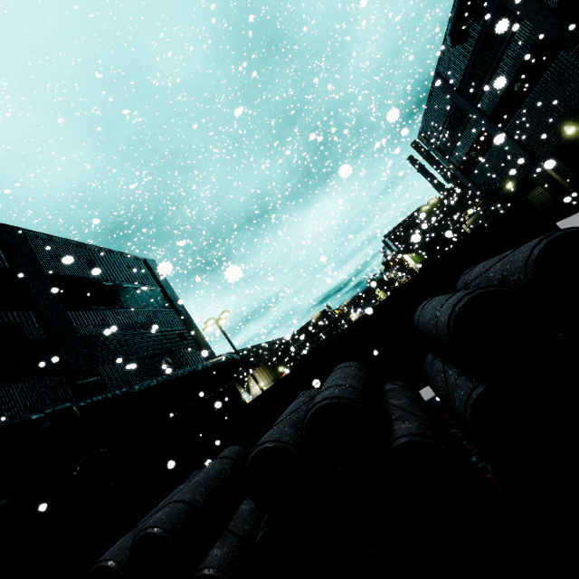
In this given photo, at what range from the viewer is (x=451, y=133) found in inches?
1054

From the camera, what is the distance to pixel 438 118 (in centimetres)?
2677

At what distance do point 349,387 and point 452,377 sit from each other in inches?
48.2

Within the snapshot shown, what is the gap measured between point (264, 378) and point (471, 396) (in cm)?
3799

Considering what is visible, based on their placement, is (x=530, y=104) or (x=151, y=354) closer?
(x=151, y=354)

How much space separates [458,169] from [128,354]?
33.0 metres

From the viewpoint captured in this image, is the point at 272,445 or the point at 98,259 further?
the point at 98,259

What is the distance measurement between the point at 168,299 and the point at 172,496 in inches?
583

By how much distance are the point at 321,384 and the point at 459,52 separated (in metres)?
24.6

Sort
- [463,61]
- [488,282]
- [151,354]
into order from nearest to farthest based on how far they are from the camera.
[488,282], [151,354], [463,61]

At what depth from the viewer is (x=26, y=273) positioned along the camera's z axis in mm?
11180

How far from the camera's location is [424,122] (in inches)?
1137

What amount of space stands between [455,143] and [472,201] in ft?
162

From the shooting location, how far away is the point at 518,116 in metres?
19.6

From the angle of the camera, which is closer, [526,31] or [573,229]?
[573,229]

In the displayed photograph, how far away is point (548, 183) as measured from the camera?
69.2 ft

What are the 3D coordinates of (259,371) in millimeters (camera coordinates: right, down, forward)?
(-4099, 11074, 39156)

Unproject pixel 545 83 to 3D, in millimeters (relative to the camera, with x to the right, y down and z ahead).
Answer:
(14798, -11875, 16703)

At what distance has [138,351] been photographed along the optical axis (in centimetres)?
1352

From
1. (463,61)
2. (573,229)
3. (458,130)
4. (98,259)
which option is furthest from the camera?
(458,130)

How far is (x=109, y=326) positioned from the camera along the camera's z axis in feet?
42.9

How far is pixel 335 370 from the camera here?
4.96 m

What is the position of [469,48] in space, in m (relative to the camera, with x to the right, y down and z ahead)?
(11.95, -15.97, 19.17)
